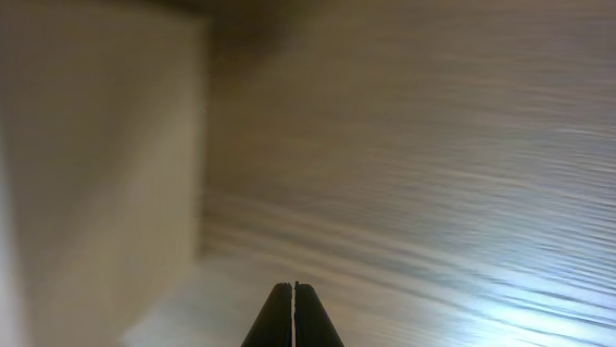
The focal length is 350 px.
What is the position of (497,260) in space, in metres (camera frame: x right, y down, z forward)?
(0.086, 0.040, 0.163)

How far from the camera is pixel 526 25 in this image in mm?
136

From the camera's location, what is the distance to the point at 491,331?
6.83 inches

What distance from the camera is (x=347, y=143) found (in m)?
0.165

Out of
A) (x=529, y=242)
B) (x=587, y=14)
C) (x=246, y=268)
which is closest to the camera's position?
(x=587, y=14)

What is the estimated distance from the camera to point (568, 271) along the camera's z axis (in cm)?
15.7

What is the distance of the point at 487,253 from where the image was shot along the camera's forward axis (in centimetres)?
16.3

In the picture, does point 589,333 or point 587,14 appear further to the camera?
point 589,333

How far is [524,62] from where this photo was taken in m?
0.139

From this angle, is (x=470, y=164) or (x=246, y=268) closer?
(x=470, y=164)

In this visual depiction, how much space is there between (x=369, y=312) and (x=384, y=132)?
9.6 centimetres

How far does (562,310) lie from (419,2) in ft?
0.489

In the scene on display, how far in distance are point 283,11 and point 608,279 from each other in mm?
181

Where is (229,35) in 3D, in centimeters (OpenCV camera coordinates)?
(-3.7, -6.5, 16.4)

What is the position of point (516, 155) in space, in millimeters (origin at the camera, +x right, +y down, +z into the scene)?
(87, -8, 149)

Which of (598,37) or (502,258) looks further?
(502,258)

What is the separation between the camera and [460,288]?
17.1cm

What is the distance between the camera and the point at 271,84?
0.543ft

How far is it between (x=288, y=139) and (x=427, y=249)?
84 mm

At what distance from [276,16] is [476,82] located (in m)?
0.090

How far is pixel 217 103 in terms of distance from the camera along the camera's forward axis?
0.175 m

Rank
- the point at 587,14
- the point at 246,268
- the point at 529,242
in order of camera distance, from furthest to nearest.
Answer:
the point at 246,268 > the point at 529,242 > the point at 587,14

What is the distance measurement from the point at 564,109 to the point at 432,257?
0.082 m
